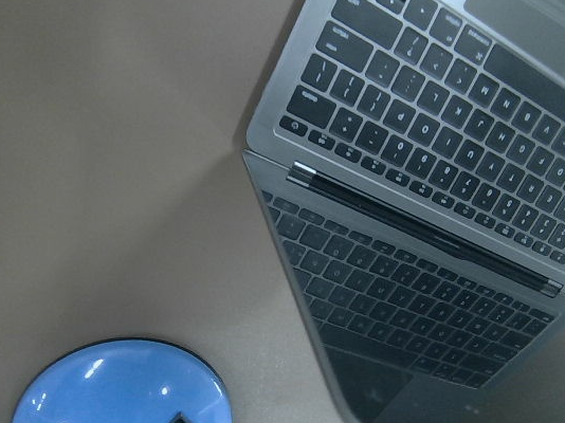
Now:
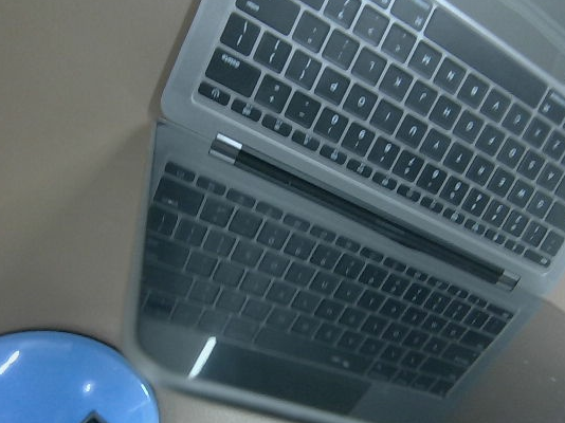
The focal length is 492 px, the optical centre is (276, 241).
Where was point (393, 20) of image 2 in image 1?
[456, 56]
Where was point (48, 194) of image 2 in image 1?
[141, 217]
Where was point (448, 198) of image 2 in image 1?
[500, 214]
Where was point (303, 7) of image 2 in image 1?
[375, 47]
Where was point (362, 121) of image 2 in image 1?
[425, 147]
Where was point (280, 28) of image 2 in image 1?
[355, 66]
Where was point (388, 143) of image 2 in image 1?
[448, 166]
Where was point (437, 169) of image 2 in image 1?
[491, 189]
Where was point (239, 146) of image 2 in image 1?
[314, 172]
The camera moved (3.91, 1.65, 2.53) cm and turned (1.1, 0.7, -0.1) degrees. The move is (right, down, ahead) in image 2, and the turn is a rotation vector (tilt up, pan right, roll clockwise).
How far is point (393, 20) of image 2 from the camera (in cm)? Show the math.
Match in image 1: (456, 56)
Lens distortion: small
Without the rotation = (456, 56) rotated by (-1.1, -0.7, 0.1) degrees = (448, 68)
Disparity in x = 448 - 393 = 55 px
Pixels from centre = 448 - 276 = 172 px
Depth = (focal length * move right - pixels from centre * move ahead) / disparity = (492 * 3.91 - 172 * 2.53) / 55 = (1923.72 - 435.16) / 55 = 1488.56 / 55 = 27.1 cm
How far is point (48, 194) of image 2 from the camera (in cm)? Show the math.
Match in image 1: (141, 217)
Lens distortion: small
Without the rotation = (141, 217) rotated by (-1.1, -0.7, 0.1) degrees = (135, 226)
Disparity in x = 135 - 48 = 87 px
Pixels from centre = 135 - 276 = -141 px
Depth = (focal length * move right - pixels from centre * move ahead) / disparity = (492 * 3.91 - (-141) * 2.53) / 87 = (1923.72 - (-356.73)) / 87 = 2280.45 / 87 = 26.2 cm
